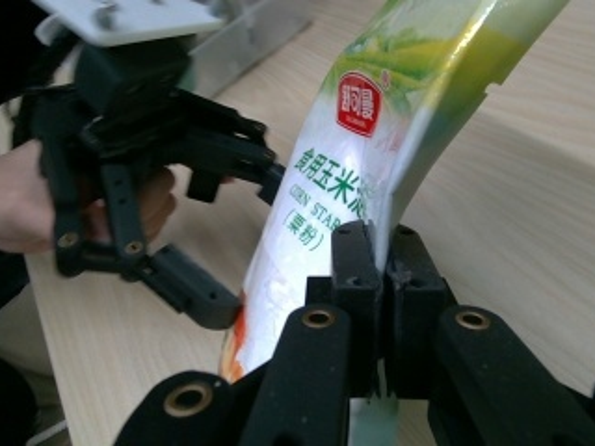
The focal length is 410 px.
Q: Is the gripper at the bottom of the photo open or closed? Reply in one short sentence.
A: The gripper is closed on the edge of the packet.
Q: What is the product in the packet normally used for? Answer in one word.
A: Cooking
Q: Am I right that the spot at (97, 58) is closer to the camera than the bag at (346, 186), or not? Yes or no?
A: no
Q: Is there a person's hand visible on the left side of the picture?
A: Yes, a hand is visible.
